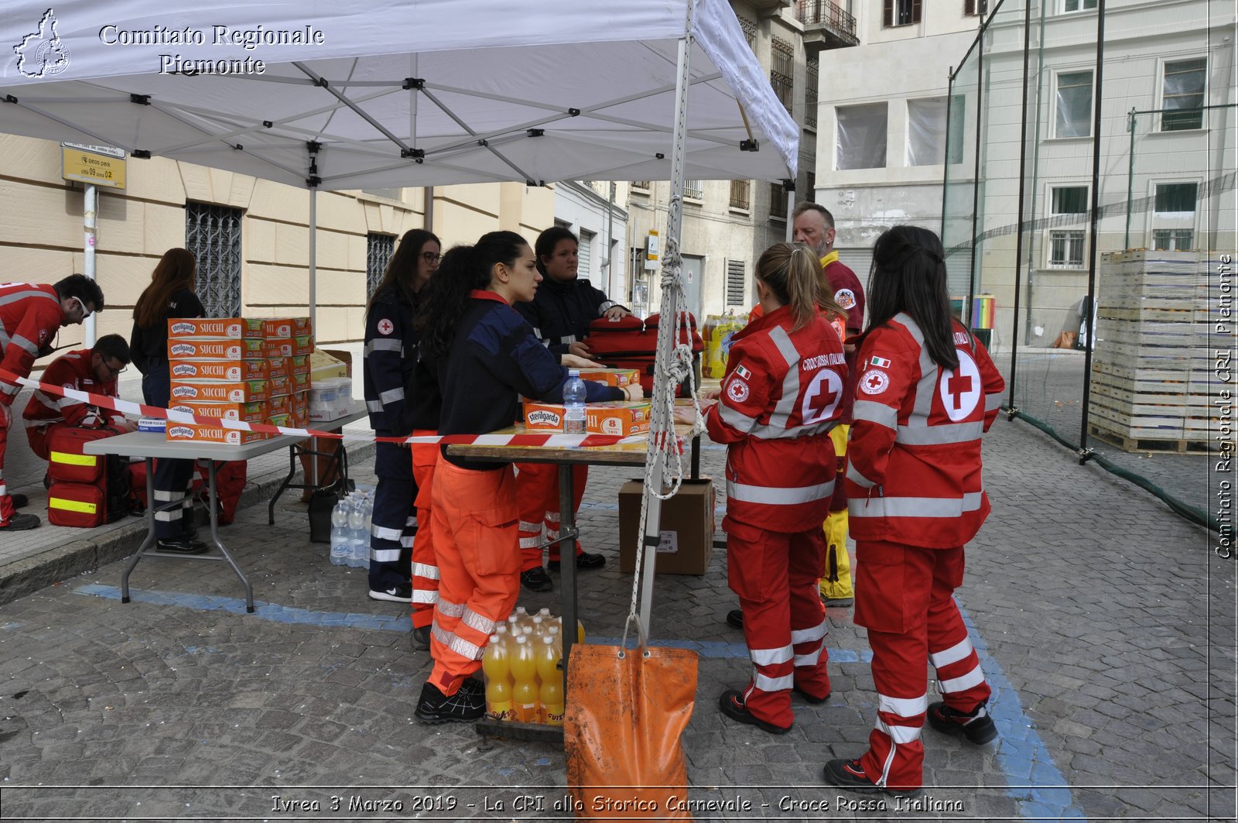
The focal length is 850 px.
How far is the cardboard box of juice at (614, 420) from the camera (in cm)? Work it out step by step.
Endpoints: (586, 420), (650, 417)
True size ≈ 24.0 cm
Apparent size = √((650 - 586)² + (420 - 417)²) = 64 px
Distance from the camera = focal length · true size / apparent size = 850 · 24.0 / 64 = 318.8 cm
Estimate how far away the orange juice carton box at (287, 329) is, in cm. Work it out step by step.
Endpoints: (263, 329), (312, 327)
True size ≈ 30.1 cm
Apparent size = √((312 - 263)² + (329 - 327)²) = 49 px
Distance from the camera = focal length · true size / apparent size = 850 · 30.1 / 49 = 522.1 cm
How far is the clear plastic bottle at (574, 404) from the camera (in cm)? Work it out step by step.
Endpoints: (575, 368), (574, 434)
True size ≈ 25.6 cm
Apparent size = √((575 - 574)² + (434 - 368)²) = 66 px
Distance from the camera = focal length · true size / apparent size = 850 · 25.6 / 66 = 329.7 cm
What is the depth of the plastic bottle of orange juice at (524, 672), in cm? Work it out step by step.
Endpoints: (520, 633), (528, 722)
True size ≈ 33.9 cm
Apparent size = √((528 - 520)² + (722 - 633)²) = 89 px
Distance from the camera = focal length · true size / apparent size = 850 · 33.9 / 89 = 323.8 cm
